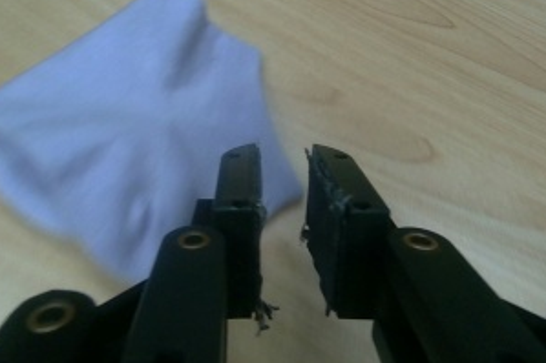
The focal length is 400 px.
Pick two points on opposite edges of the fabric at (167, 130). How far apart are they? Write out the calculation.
Real span: about 9.7 cm
Edges: (29, 220), (260, 70)
Apparent span = sqrt((260 - 29)^2 + (220 - 70)^2) = 275 px
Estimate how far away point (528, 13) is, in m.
0.179
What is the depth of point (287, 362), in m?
0.120
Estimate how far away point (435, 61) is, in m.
0.167
